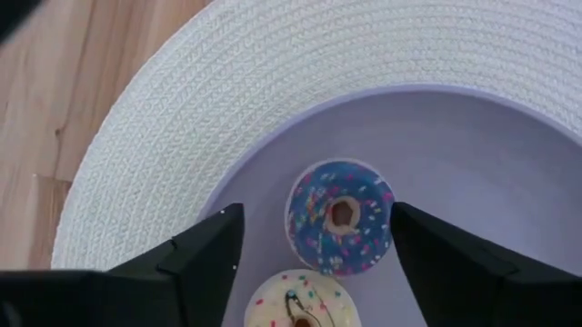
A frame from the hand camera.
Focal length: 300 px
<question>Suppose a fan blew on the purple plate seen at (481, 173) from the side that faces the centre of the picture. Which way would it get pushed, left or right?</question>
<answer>right</answer>
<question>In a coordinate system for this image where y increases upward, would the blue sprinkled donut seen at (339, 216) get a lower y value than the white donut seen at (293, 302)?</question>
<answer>no</answer>
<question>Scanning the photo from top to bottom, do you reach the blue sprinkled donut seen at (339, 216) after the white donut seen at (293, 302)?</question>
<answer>no</answer>
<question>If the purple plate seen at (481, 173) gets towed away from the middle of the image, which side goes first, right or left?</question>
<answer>right</answer>
